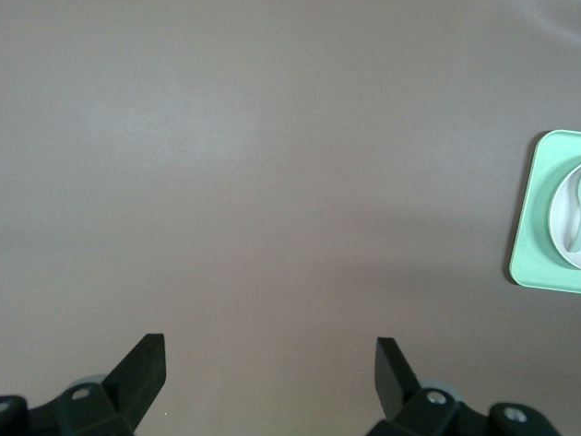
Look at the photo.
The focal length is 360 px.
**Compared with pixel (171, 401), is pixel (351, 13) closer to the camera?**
yep

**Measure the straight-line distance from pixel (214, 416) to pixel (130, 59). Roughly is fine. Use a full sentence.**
The distance from pixel (214, 416) to pixel (130, 59) is 64cm.

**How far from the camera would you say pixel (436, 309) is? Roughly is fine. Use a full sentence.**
In camera coordinates, pixel (436, 309) has a depth of 62cm.

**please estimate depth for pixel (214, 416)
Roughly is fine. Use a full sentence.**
From the viewpoint of this photo, pixel (214, 416) is 65cm away.

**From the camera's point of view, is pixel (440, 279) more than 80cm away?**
nope

